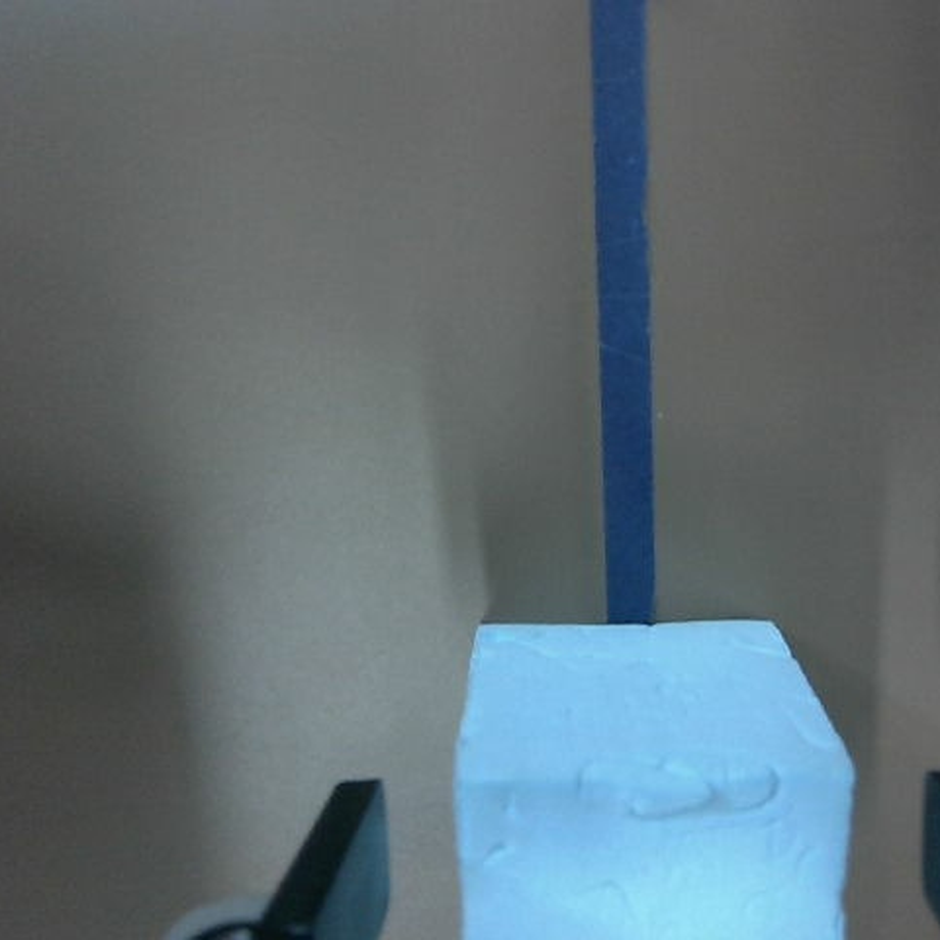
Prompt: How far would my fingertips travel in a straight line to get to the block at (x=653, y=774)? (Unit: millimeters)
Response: I estimate 35 millimeters.

